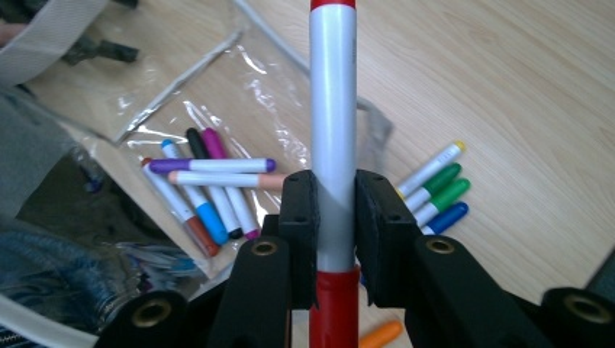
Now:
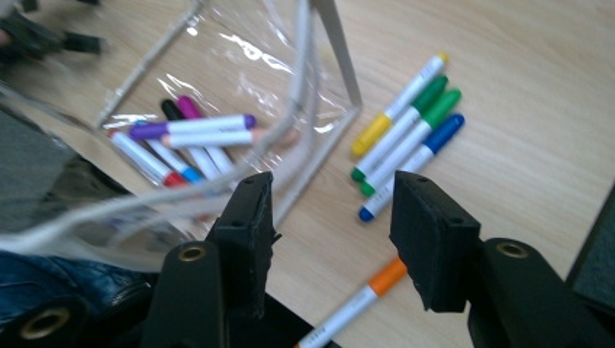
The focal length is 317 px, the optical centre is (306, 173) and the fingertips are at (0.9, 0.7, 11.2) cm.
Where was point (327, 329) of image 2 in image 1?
out of view
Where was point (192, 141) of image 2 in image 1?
[212, 180]
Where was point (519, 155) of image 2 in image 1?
[509, 251]
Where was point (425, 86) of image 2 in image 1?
[440, 170]
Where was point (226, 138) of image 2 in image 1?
[246, 181]
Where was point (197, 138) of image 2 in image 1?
[218, 178]
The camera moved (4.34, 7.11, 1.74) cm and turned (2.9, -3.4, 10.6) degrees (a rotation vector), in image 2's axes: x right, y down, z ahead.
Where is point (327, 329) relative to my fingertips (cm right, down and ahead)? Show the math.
Match in image 1: out of view, so can't triangulate
Estimated depth ≈ 27.2 cm
Right of the camera ≈ 1.7 cm
Down from the camera ≈ 13.5 cm
From the fingertips = (right, down, depth) - fingertips = (1.7, 13.5, 27.2) - (0.9, 0.7, 11.2) = (0.8, 12.8, 16.0) cm
Between the fingers? no
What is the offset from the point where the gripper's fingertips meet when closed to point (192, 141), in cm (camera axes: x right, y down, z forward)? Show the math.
Match in image 1: (212, 180)
Lens distortion: small
Corrected for the turn = (212, 180) rotated by (-2.9, 3.4, -10.6) degrees = (236, 211)
Disparity in y = 211 - 141 = 70 px
Pixels from centre = 211 - 173 = 38 px
Depth = (focal length × move down - pixels from centre × move ahead) / disparity = (317 × 7.11 - 38 × 1.74) / 70 = (2253.87 - 66.12) / 70 = 2187.75 / 70 = 31.3 cm
Right of the camera = (x - centre x) × depth / focal length = (192 - 306) × 31.3 / 317 = -11.3 cm
Down from the camera = (y - centre y) × depth / focal length = (141 - 173) × 31.3 / 317 = -3.2 cm
From the fingertips = (right, down, depth) - fingertips = (-11.3, -3.2, 31.3) - (0.9, 0.7, 11.2) = (-12.2, -3.9, 20.1) cm
Between the fingers? no
